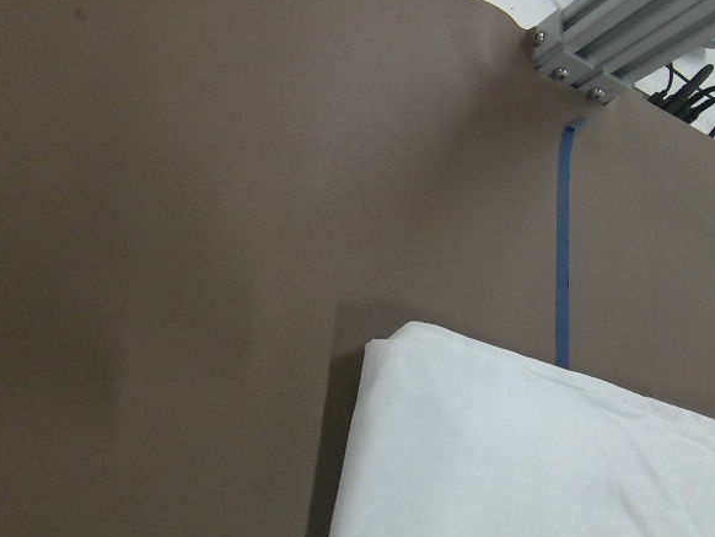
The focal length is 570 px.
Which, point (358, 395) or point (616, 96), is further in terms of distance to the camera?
point (616, 96)

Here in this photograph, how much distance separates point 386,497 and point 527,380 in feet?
0.33

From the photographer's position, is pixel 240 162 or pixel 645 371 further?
pixel 645 371

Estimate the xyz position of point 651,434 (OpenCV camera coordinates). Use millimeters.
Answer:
(171, 96, 336)

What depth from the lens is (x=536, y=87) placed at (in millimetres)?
364

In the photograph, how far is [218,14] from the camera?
0.882ft

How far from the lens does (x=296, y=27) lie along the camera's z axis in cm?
28.9

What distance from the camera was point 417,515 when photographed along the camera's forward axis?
253 millimetres

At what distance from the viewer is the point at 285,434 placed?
23.7cm

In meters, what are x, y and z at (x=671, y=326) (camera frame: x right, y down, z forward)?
(0.202, 0.037, 0.373)

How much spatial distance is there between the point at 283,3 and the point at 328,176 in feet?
0.31

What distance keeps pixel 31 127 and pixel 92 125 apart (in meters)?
0.02

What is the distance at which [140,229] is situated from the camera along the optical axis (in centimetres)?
22.8

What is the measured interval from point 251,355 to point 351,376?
48 millimetres

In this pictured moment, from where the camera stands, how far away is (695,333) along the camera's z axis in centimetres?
38.3

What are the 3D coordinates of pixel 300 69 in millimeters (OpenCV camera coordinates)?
(-28, -99, 283)

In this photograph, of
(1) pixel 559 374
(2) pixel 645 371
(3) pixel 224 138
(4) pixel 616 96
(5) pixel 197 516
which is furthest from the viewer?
(4) pixel 616 96

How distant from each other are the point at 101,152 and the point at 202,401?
10.7 centimetres

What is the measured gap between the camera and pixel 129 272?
0.22m

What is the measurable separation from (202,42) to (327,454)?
0.634ft

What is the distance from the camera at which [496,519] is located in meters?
0.27

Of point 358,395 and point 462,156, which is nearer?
point 358,395

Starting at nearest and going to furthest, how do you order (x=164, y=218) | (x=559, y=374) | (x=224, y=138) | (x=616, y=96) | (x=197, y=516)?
(x=197, y=516), (x=164, y=218), (x=224, y=138), (x=559, y=374), (x=616, y=96)
